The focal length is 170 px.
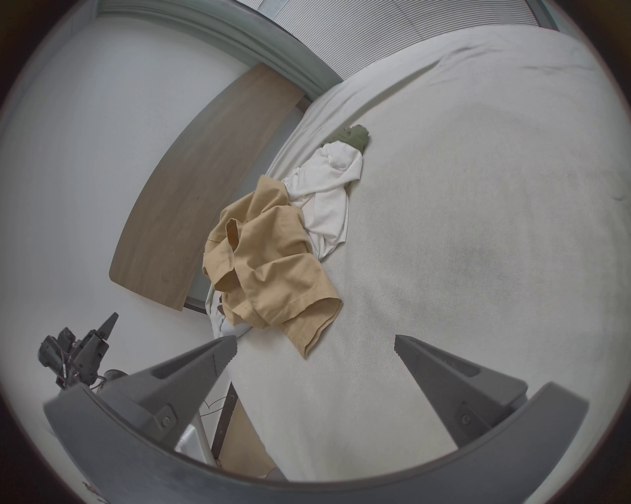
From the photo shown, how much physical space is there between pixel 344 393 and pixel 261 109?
1200mm

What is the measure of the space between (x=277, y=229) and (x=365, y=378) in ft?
0.726

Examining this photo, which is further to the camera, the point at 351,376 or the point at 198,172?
the point at 198,172

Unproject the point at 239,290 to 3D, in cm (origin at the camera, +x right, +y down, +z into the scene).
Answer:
(-15.1, 7.7, 32.1)

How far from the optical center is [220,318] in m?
0.353

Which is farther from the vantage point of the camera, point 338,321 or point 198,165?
point 198,165

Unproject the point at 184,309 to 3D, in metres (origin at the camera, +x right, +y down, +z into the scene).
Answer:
(-0.626, 0.278, 0.675)

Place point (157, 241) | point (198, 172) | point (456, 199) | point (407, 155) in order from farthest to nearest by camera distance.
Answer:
point (198, 172) > point (157, 241) > point (407, 155) > point (456, 199)

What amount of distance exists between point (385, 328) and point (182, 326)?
93.4 cm

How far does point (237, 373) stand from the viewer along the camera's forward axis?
11.97 inches

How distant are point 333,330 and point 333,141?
35.7 centimetres

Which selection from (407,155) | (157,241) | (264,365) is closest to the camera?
(407,155)

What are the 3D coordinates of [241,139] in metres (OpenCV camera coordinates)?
(-0.380, -0.585, 0.739)

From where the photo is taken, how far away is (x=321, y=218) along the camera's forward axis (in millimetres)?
259

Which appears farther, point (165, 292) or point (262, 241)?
point (165, 292)

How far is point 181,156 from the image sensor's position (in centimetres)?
59.4

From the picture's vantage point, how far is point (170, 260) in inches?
23.90

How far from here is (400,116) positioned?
0.252 meters

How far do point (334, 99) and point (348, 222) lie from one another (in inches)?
29.82

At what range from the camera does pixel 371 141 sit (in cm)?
28.7

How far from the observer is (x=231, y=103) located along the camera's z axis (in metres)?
0.680

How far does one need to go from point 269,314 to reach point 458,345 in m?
0.223

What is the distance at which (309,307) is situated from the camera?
0.745ft
